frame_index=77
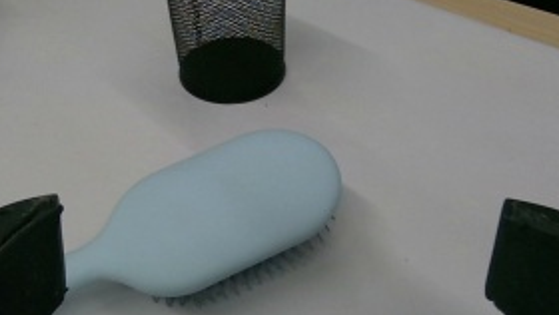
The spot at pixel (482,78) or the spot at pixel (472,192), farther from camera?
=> spot at pixel (482,78)
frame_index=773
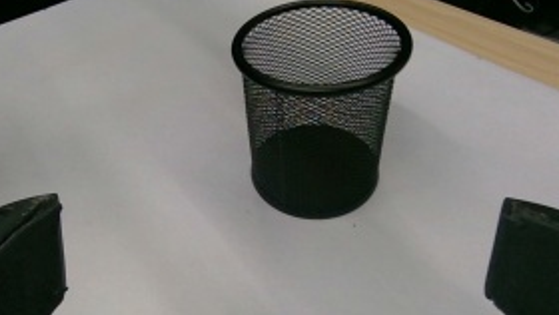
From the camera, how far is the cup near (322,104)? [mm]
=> 207
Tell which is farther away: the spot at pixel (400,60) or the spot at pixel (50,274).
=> spot at pixel (400,60)
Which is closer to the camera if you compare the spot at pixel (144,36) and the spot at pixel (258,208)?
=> spot at pixel (258,208)
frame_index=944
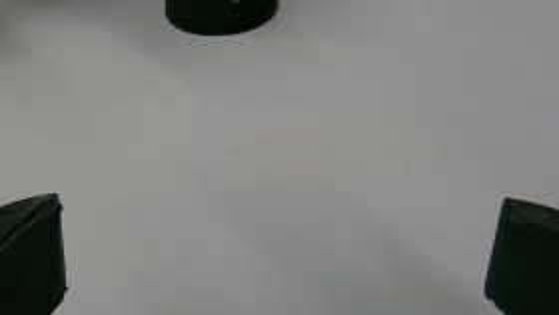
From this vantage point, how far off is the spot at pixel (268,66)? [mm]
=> 268
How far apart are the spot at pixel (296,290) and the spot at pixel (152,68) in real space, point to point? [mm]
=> 172
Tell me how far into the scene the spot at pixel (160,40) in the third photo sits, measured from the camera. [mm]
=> 291
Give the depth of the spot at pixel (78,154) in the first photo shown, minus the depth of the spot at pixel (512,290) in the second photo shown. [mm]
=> 192
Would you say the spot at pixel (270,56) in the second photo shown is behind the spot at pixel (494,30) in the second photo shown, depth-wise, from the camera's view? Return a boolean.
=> False
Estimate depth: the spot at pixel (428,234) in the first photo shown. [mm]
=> 238
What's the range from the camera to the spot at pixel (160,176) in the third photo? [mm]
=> 205
